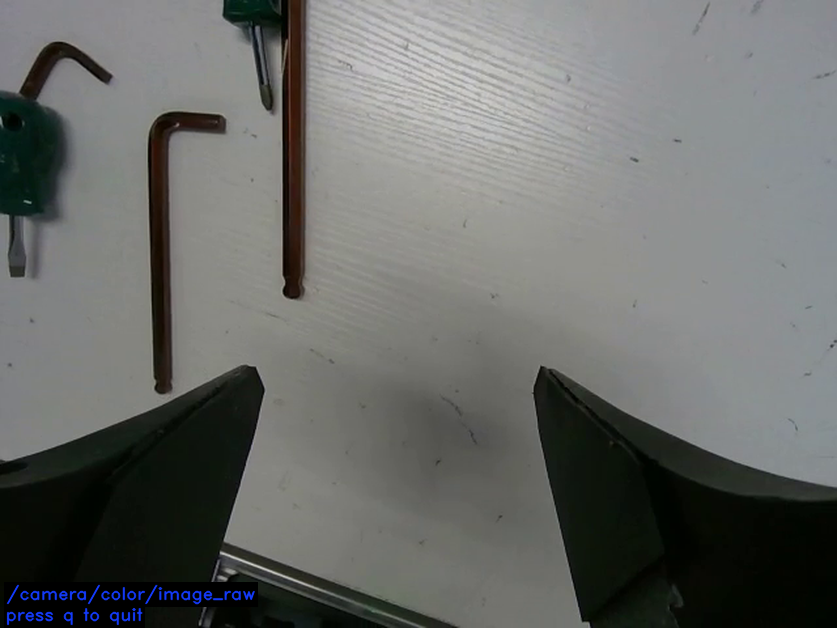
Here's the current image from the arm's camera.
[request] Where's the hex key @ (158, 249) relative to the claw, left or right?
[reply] left
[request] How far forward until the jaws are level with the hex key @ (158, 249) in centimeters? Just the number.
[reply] 12.8
